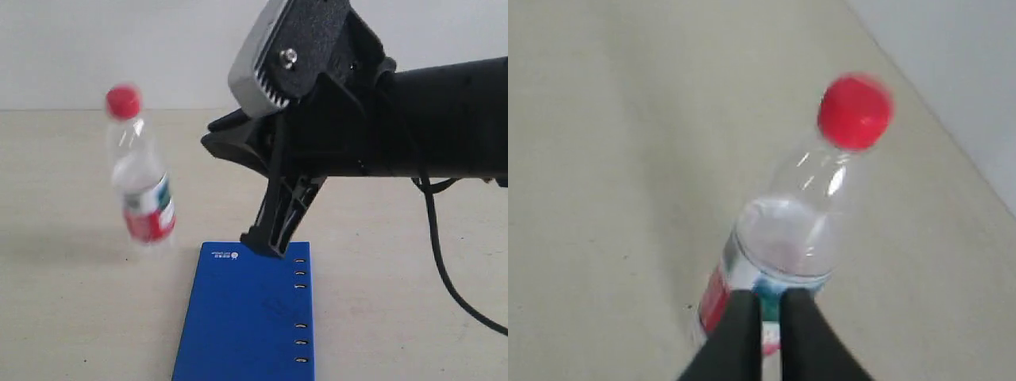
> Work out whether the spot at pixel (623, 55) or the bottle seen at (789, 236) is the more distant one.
spot at pixel (623, 55)
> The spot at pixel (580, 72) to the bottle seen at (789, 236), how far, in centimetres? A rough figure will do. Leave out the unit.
36
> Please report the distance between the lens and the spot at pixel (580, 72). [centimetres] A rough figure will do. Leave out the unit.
58
